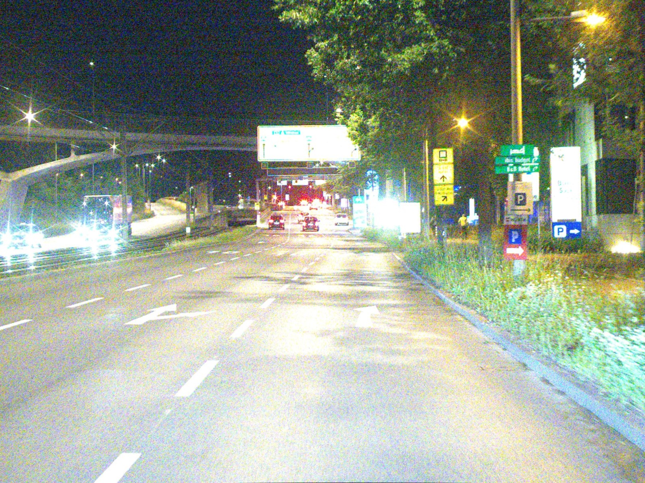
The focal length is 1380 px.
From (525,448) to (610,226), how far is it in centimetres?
6561

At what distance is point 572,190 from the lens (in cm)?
7317

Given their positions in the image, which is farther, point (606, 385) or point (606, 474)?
point (606, 385)

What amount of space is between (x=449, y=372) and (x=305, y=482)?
6152 mm

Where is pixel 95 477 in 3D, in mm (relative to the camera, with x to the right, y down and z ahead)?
(-1351, 1396, 8245)

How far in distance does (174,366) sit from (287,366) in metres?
1.20

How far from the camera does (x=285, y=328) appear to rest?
64.6 ft

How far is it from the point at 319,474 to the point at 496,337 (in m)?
10.4

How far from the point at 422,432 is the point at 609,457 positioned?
62.6 inches

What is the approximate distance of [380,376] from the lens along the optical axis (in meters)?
13.9

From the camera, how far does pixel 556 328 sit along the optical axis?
16838 mm

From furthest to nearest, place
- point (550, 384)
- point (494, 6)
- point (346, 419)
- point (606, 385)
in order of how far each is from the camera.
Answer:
point (494, 6) > point (550, 384) > point (606, 385) > point (346, 419)

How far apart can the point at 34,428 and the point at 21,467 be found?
1.55 m

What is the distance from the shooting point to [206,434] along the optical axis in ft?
32.5

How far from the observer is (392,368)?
14474 millimetres

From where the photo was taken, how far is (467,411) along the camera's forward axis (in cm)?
1114

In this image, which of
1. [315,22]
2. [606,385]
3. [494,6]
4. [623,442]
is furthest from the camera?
[494,6]

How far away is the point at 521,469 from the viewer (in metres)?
8.63

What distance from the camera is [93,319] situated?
2096cm

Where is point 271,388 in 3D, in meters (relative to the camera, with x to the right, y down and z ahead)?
(-0.46, 1.34, 12.67)

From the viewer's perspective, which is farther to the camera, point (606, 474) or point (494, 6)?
point (494, 6)

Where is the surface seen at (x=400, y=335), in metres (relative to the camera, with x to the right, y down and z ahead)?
(1.06, 1.26, 18.64)
